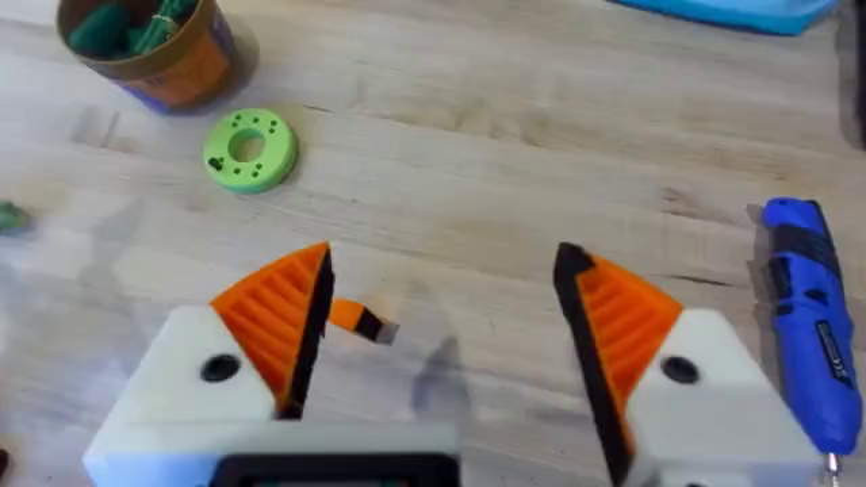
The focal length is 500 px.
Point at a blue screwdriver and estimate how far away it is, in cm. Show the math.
Location: (801, 325)
Edge pixels: (795, 199), (829, 454)
Size in pixels = sqrt((829 - 795)^2 + (454 - 199)^2) = 257 px
Real size ≈ 20.0 cm
Distance from the camera = focal length * real size / size in pixels = 500 * 20.0 / 257 = 38.9 cm
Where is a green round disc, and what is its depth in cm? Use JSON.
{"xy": [251, 149], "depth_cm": 50.3}
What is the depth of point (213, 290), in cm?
46.3
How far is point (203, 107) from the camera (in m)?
0.528
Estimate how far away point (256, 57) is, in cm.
54.6
